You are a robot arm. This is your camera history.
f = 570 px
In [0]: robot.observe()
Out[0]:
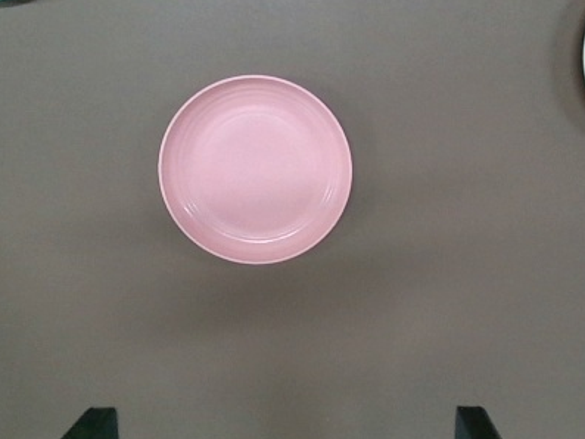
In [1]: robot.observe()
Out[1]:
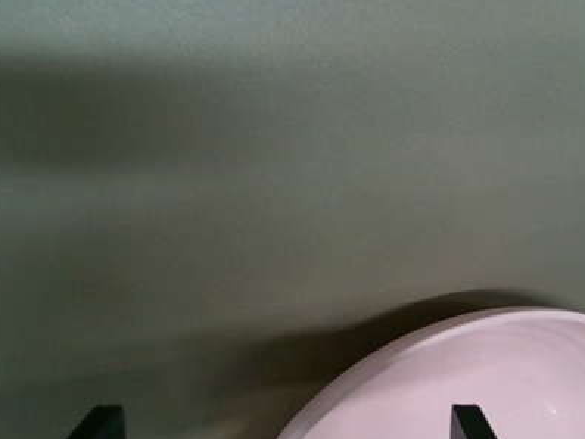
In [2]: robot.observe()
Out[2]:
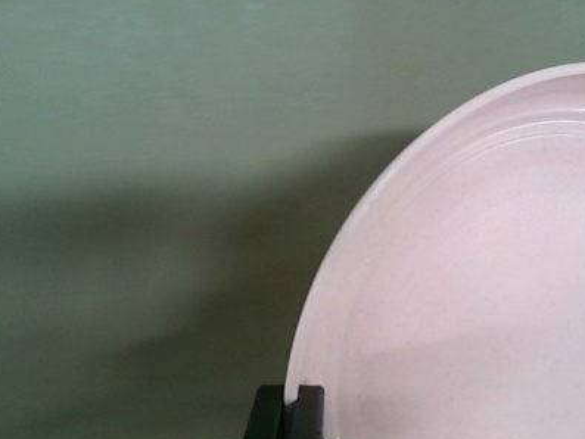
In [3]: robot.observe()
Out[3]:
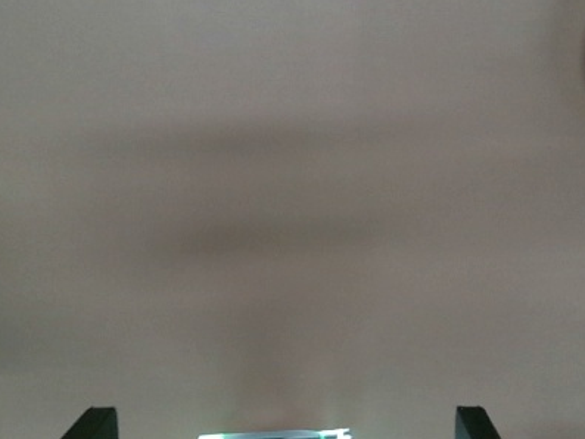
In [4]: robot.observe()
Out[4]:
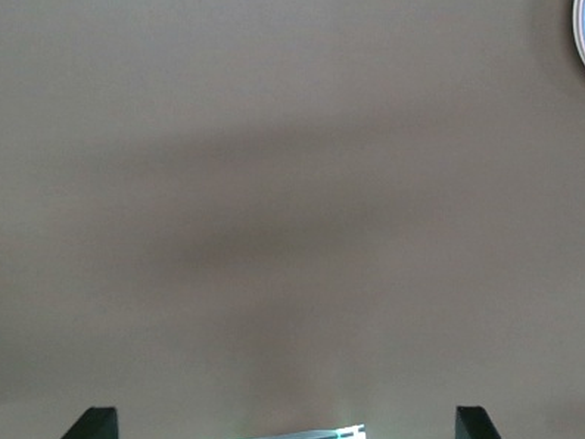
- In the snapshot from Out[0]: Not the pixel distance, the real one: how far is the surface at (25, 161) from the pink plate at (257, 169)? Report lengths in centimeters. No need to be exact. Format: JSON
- {"value_cm": 24}
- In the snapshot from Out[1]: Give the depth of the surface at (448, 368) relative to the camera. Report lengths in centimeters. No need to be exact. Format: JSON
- {"value_cm": 21}
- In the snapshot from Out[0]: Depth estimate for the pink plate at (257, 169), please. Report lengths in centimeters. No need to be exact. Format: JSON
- {"value_cm": 61}
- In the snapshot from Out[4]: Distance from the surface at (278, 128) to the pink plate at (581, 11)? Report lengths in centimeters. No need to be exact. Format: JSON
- {"value_cm": 33}
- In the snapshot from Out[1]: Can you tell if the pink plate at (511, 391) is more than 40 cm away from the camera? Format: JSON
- {"value": false}
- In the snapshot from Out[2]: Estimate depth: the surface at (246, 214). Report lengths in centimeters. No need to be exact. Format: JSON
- {"value_cm": 26}
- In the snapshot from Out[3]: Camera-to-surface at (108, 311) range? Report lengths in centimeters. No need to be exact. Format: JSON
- {"value_cm": 68}
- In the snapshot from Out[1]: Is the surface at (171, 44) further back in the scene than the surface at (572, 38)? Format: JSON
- {"value": false}
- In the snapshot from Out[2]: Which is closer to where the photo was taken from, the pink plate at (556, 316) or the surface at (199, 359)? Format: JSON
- {"value": "pink plate at (556, 316)"}
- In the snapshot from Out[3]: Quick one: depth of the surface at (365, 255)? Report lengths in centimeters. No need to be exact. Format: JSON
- {"value_cm": 66}
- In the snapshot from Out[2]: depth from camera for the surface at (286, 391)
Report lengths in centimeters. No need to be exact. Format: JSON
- {"value_cm": 16}
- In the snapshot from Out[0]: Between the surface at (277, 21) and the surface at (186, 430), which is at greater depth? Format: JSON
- {"value": "surface at (186, 430)"}
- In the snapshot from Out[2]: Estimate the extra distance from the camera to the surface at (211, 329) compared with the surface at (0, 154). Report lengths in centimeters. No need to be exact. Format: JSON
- {"value_cm": 4}
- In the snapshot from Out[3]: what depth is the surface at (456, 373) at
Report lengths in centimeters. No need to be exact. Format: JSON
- {"value_cm": 73}
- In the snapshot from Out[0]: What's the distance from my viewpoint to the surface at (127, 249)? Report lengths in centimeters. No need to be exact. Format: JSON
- {"value_cm": 64}
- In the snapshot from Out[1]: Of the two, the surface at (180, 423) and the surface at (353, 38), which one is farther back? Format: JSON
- {"value": "surface at (180, 423)"}
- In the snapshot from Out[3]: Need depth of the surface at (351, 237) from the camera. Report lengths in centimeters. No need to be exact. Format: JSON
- {"value_cm": 65}
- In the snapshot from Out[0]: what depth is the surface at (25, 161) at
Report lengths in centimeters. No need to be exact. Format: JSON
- {"value_cm": 61}
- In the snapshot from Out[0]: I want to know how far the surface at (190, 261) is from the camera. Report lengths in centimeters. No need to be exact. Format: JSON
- {"value_cm": 64}
